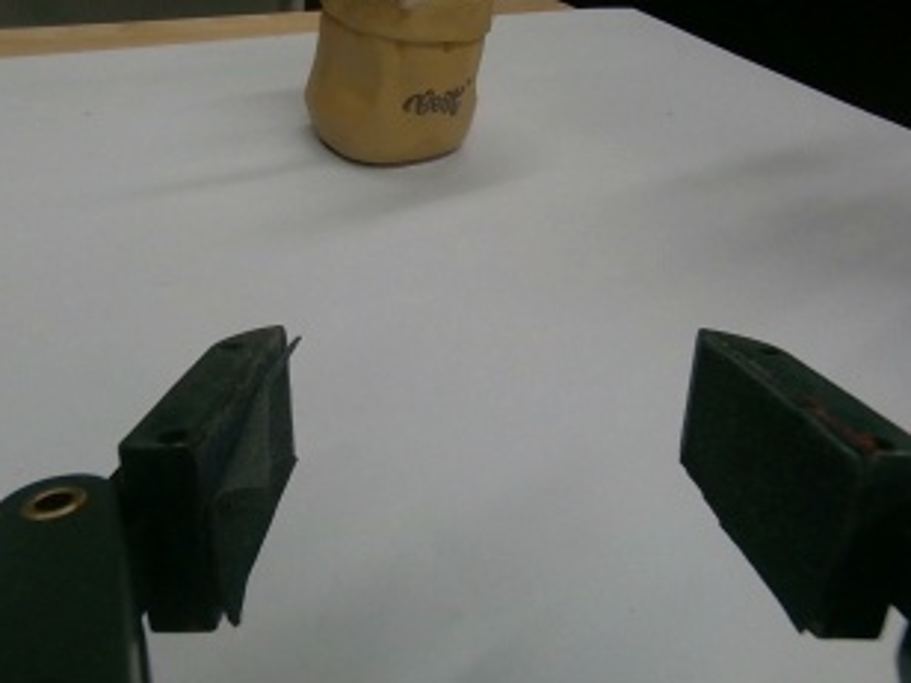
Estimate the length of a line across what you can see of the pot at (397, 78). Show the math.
True size ≈ 8.0 cm
Edge pixels: (309, 76), (477, 76)
Size in pixels = 477 − 309 = 168 px
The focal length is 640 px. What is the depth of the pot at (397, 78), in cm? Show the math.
Depth = focal length × true size / size in pixels = 640 × 8.0 / 168 = 30.5 cm
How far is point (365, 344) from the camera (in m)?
0.22
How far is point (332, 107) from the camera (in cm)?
30.0
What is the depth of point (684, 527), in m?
0.19
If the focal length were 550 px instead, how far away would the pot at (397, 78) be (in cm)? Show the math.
Depth = focal length × true size / size in pixels = 550 × 8.0 / 168 = 26.2 cm
